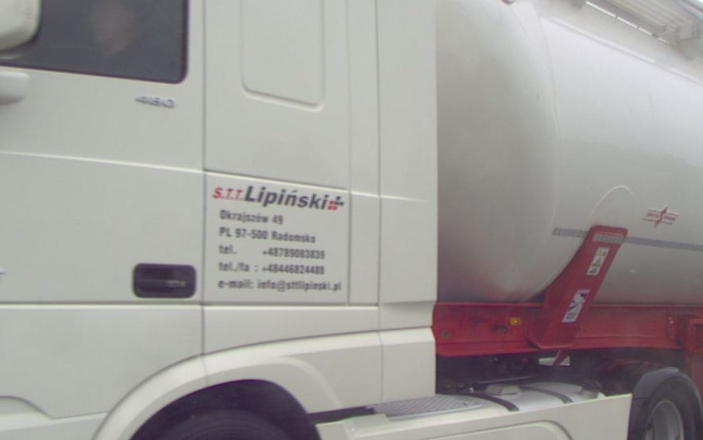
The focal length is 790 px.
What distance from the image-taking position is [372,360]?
3585 mm

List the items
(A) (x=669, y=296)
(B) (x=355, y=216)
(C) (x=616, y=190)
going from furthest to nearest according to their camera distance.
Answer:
1. (A) (x=669, y=296)
2. (C) (x=616, y=190)
3. (B) (x=355, y=216)

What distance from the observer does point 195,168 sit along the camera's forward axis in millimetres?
3031

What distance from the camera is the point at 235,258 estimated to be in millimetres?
3111

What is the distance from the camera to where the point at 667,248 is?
19.7 feet

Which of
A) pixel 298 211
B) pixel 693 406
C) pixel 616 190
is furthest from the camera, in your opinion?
pixel 693 406

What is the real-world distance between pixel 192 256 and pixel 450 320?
5.14 feet

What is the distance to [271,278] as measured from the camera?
318cm

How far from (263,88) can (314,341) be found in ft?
3.37

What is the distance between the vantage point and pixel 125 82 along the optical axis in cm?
271

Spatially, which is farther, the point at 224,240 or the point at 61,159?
the point at 224,240

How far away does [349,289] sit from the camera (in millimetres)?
3541

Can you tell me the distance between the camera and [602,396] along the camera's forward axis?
194 inches

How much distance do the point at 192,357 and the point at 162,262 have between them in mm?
375

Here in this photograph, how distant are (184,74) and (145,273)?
73 cm

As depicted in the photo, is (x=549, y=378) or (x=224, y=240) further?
(x=549, y=378)

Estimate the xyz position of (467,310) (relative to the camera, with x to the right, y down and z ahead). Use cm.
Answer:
(72, 54, 497)

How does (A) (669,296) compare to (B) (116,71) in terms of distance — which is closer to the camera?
(B) (116,71)

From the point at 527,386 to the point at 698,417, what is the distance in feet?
5.47

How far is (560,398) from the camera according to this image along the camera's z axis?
5.23m

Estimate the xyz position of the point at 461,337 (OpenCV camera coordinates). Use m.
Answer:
(0.67, 0.70, 4.90)

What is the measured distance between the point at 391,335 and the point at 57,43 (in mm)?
1936

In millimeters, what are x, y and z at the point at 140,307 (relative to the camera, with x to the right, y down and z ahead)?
(-774, 306, 2830)
